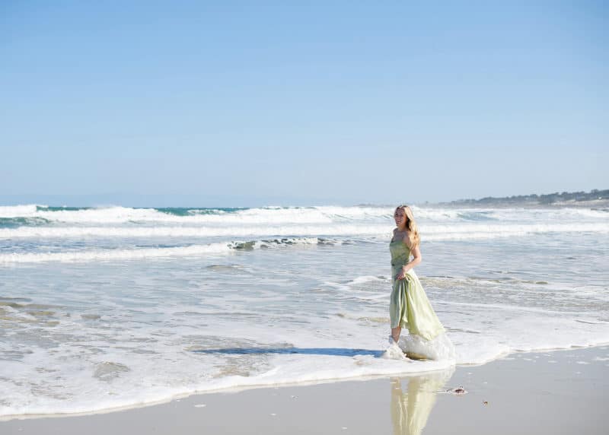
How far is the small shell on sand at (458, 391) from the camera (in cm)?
544.9
